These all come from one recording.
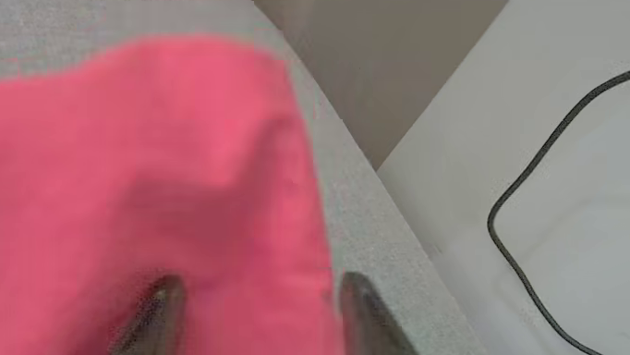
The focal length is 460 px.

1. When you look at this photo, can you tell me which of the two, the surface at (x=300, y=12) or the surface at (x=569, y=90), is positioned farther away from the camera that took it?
surface at (x=569, y=90)
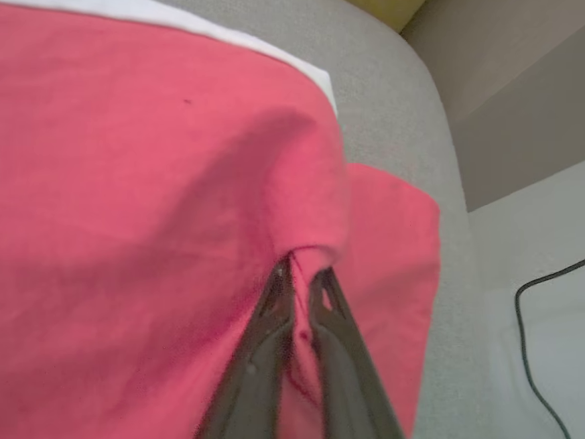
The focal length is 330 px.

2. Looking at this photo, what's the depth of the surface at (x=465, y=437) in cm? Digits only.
19.9
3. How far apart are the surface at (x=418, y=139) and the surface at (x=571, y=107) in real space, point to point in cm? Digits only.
17.9
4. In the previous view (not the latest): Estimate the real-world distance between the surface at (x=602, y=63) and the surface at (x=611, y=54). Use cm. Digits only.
0.9
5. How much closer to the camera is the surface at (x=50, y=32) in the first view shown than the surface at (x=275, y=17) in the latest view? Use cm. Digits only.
7.0
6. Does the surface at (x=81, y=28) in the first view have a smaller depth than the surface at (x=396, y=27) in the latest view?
yes
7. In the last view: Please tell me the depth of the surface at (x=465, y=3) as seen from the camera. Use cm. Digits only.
38.2
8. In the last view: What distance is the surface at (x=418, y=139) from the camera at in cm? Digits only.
30.9
